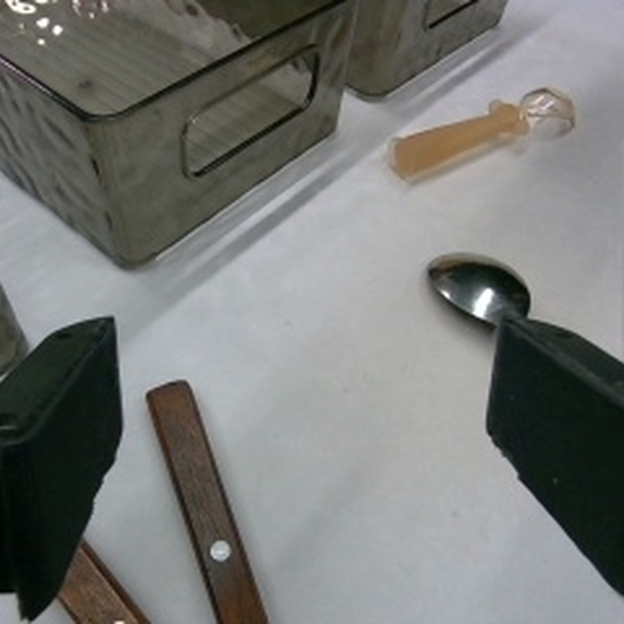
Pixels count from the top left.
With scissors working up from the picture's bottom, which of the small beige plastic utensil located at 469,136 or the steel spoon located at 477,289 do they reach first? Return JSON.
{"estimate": "the steel spoon"}
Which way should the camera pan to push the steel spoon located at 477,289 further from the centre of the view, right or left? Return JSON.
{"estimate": "left"}
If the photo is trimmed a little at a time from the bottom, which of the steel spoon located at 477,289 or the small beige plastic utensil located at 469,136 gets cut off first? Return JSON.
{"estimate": "the steel spoon"}
